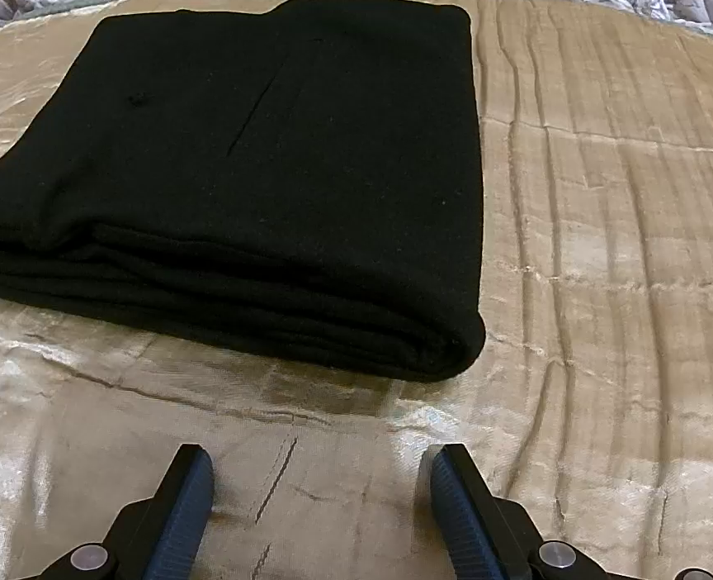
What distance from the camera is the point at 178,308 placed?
0.14 meters

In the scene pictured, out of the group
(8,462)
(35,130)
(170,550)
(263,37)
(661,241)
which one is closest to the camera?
(170,550)

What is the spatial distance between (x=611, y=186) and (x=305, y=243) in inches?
4.97

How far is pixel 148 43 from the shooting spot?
0.705 ft

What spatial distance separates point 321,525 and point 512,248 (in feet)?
0.34

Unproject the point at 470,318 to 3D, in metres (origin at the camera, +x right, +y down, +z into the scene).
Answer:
(0.026, 0.006, 0.115)

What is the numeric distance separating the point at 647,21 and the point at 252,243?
0.32m

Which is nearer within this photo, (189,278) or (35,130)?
(189,278)

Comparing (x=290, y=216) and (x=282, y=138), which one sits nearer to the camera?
(x=290, y=216)

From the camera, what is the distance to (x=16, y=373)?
0.14m

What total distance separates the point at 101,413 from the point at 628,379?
0.15m

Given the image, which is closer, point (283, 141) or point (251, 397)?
point (251, 397)

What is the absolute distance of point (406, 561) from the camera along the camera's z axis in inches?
3.92

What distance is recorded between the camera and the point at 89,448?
0.388ft

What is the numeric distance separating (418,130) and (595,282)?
7.4cm

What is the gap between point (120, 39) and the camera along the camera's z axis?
0.719 feet

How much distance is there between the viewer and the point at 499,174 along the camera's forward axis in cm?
18.1

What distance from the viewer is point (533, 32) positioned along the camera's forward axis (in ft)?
0.82

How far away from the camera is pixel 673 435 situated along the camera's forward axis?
0.11 m

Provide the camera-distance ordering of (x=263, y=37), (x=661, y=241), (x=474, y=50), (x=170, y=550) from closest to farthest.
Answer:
(x=170, y=550), (x=661, y=241), (x=263, y=37), (x=474, y=50)

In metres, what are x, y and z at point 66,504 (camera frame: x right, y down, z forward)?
(-0.075, 0.055, 0.108)

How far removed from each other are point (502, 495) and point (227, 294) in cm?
8.5

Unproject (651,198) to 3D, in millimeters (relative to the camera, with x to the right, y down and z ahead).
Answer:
(112, -36, 168)
